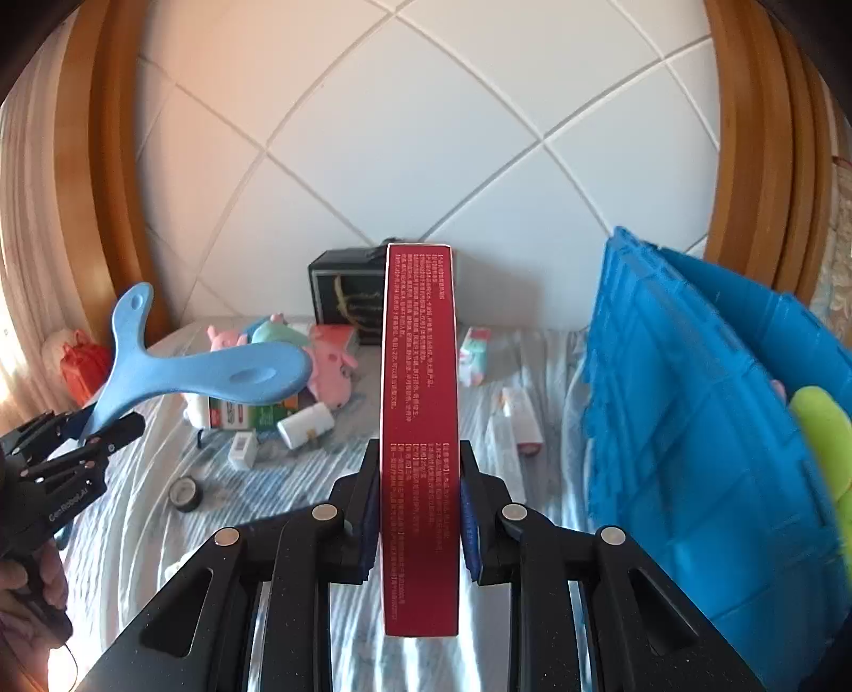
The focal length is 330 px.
[INFO] nearer to lens (the red case at pixel (418,457) / the smaller pig plush at pixel (329,382)): the red case
[INFO] depth reading for the black gift box: 63cm
